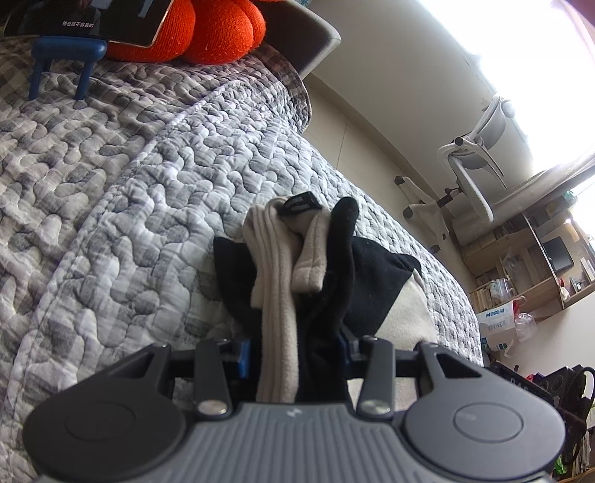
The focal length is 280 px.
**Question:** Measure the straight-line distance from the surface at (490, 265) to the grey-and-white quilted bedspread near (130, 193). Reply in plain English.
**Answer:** I'd say 2.657 meters.

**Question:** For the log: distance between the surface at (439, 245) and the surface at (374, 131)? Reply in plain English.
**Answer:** Looks like 0.990 meters.

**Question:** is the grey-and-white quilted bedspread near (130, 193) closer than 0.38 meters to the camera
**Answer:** yes

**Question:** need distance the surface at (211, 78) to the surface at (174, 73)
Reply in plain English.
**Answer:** Approximately 0.056 meters.

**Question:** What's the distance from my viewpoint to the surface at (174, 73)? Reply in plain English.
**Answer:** Maybe 0.246 meters.

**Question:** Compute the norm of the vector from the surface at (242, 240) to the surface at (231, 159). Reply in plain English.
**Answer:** Best guess: 0.080 meters.

